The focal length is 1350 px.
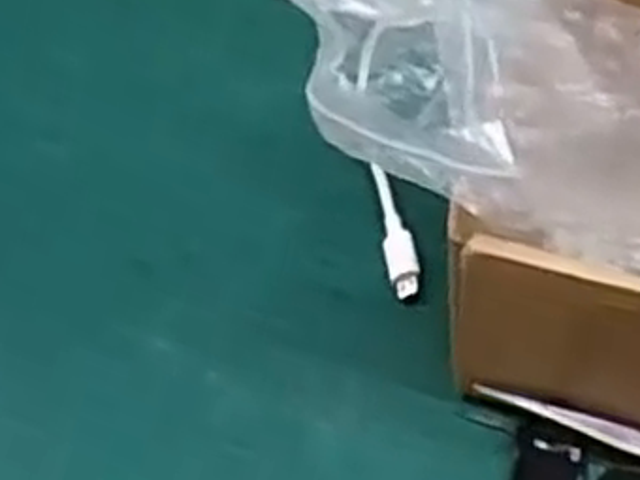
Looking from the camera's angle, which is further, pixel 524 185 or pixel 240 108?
pixel 240 108

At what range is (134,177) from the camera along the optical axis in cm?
49.5

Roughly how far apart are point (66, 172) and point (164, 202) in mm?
41

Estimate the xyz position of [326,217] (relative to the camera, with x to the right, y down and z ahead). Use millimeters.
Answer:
(2, -8, 470)

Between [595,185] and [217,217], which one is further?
[217,217]

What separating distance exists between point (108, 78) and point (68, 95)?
0.02m

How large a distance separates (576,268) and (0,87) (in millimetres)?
273

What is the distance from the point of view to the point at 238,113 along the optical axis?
0.52 m

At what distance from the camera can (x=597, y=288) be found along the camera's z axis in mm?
367

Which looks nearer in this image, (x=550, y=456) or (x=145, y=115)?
(x=550, y=456)

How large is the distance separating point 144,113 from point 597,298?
0.22 meters

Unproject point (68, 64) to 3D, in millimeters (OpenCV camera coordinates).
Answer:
(-101, -71, 548)

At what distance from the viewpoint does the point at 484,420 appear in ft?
1.35

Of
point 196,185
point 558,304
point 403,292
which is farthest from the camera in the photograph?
point 196,185

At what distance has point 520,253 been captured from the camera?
0.36m

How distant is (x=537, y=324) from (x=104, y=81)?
23.6 cm

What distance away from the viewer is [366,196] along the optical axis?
473 mm

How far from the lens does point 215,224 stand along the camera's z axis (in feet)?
1.55

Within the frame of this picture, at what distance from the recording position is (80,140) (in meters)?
0.51

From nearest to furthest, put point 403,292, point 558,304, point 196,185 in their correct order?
point 558,304 → point 403,292 → point 196,185

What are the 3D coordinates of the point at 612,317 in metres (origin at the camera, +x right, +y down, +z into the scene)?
(0.082, 0.022, 0.372)

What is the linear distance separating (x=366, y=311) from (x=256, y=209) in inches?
2.49

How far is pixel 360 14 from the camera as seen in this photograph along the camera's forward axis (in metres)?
0.42
